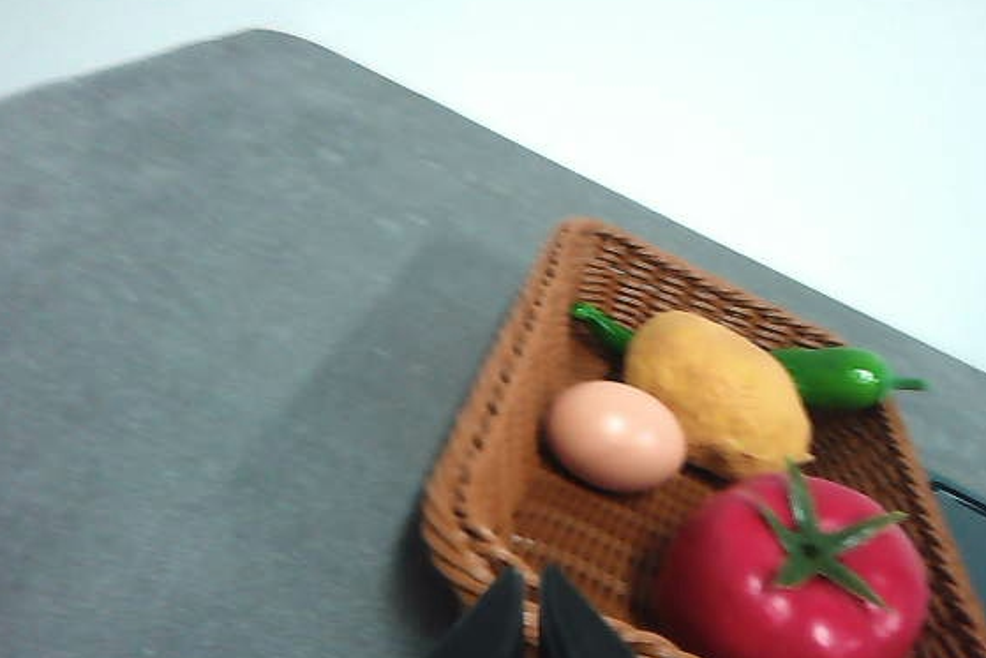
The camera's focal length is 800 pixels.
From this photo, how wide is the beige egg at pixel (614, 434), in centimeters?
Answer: Something like 5.8cm.
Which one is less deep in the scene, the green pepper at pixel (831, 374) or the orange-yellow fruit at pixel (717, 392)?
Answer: That's the orange-yellow fruit.
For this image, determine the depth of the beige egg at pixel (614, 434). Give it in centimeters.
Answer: 31.1cm, roughly.
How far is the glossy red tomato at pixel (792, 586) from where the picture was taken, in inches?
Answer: That's 9.2in.
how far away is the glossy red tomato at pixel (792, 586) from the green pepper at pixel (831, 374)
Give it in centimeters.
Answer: About 19.2cm.
